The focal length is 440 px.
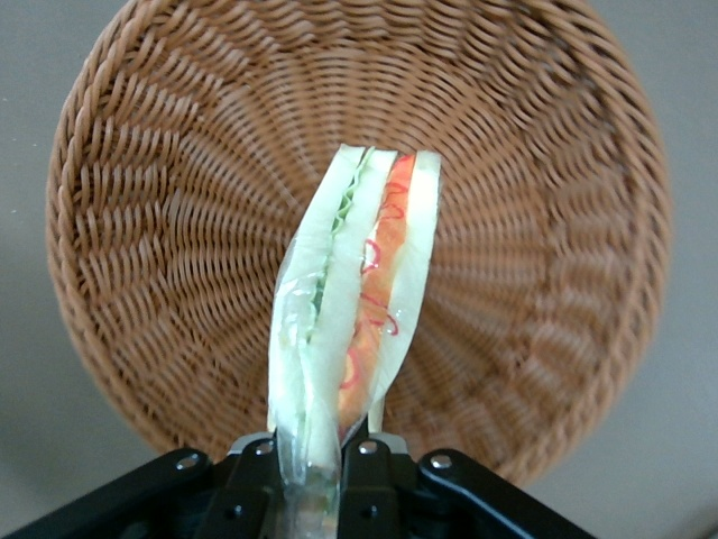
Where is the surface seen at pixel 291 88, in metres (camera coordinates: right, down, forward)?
(-0.037, -0.099, 0.229)

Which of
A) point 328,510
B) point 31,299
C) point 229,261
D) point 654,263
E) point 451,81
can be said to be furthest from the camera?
point 31,299

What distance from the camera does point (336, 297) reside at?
0.15 metres

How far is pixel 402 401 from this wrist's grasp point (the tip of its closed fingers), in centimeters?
10.5

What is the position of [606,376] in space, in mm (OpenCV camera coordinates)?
(114, 47, 202)

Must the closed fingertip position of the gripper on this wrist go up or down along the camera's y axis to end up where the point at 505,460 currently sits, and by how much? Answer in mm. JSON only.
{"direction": "down", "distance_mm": 42}

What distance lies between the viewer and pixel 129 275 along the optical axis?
0.24 metres

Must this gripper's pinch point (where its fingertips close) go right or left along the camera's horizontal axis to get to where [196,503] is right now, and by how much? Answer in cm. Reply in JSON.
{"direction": "left", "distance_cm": 2.8}

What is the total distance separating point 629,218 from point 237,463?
187 millimetres

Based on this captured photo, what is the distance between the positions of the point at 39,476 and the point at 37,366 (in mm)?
82

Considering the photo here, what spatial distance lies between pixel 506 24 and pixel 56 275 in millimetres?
244

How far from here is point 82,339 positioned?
0.733 feet

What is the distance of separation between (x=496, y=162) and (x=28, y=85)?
0.27 m

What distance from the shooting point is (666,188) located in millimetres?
184

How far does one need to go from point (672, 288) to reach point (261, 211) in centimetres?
23.9

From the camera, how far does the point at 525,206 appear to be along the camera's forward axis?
232 mm

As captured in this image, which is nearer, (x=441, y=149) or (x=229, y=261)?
(x=441, y=149)

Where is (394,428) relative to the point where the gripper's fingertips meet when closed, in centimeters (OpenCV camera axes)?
(3.1, 3.8, 9.4)

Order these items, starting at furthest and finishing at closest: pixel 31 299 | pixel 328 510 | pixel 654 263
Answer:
1. pixel 31 299
2. pixel 654 263
3. pixel 328 510

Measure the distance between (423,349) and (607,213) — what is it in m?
0.12

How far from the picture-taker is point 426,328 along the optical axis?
0.25 metres

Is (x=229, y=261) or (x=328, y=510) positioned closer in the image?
(x=328, y=510)

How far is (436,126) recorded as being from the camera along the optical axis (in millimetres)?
227

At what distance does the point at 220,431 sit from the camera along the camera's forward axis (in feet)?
0.80

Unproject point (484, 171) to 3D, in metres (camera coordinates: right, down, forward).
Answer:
(0.064, -0.055, 0.229)

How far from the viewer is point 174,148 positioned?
9.34 inches

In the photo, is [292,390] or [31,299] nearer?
[292,390]
